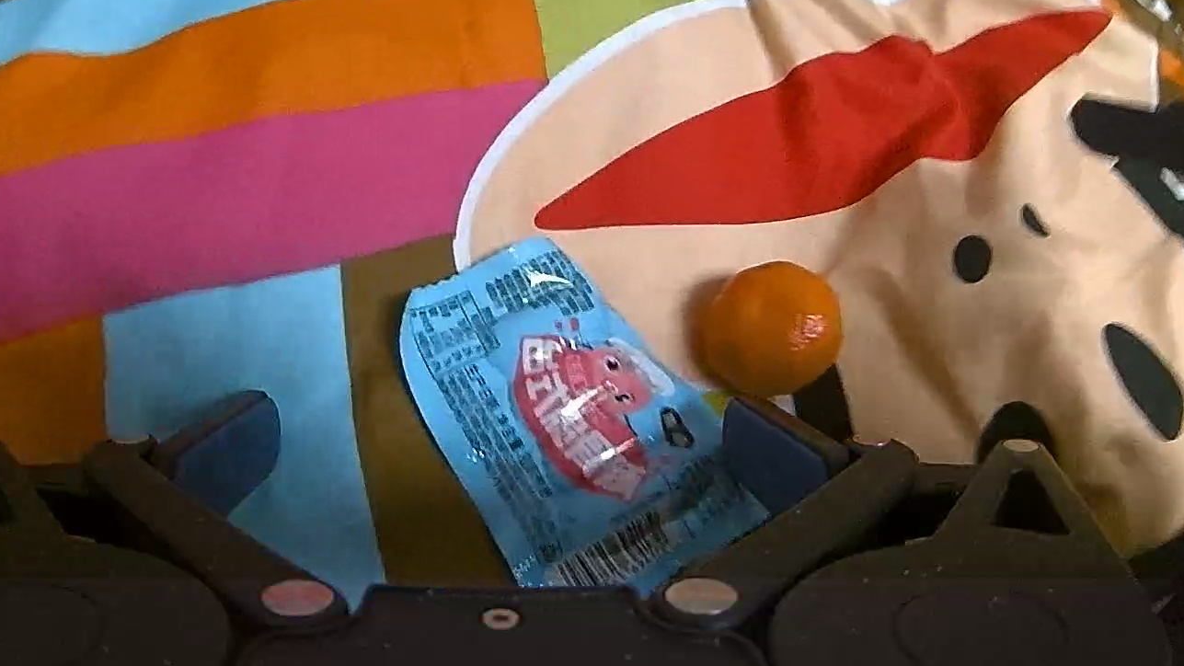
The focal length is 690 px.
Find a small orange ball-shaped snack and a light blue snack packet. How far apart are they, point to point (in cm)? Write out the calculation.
Small orange ball-shaped snack: pixel (771, 328), depth ≈ 16.3 cm
Light blue snack packet: pixel (582, 453), depth ≈ 14.8 cm
Offset in the image plane ≈ 5.6 cm
Depth offset = 16.3 - 14.8 = 1.5 cm
Straight-line distance = sqrt(offset in the image plane^2 + depth offset^2) = sqrt(5.6^2 + 1.5^2) = 5.8 cm
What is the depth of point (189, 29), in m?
0.172
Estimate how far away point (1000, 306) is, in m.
0.164
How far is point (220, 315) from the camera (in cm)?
14.8
